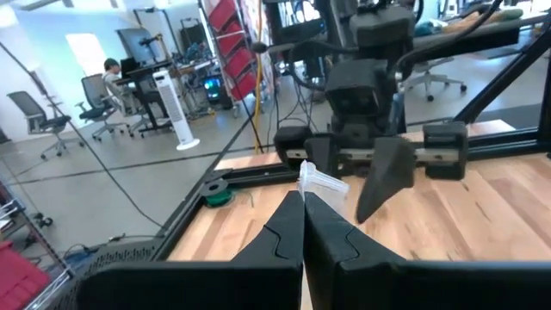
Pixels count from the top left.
Which has the larger distance to the camera, point (340, 92) or point (31, 163)?
point (31, 163)
Estimate the distance that separates point (340, 92) and point (31, 163).
5685 millimetres
Estimate how far from the lens point (233, 244) is.
509 millimetres
Could you check if point (438, 151) is closer to the camera than 400 millimetres?
yes
how far away is point (419, 79) from point (233, 244)
3283 millimetres
Depth of point (321, 140) from the viewer?
281 millimetres
How much distance lies between point (34, 111) and point (438, 151), point to point?
5439 millimetres
How far off is point (34, 111) from whoever took this picture?
4106 millimetres
